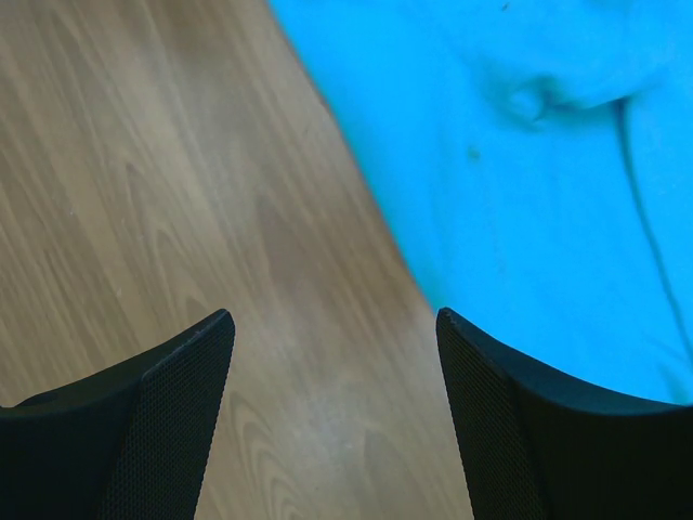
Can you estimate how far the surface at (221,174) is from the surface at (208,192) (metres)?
0.013 metres
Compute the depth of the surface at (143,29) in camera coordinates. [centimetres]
24.9 centimetres
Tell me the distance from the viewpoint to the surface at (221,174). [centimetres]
25.4 centimetres
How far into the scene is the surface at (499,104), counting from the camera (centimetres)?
23.4 centimetres
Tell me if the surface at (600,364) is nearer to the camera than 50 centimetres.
yes
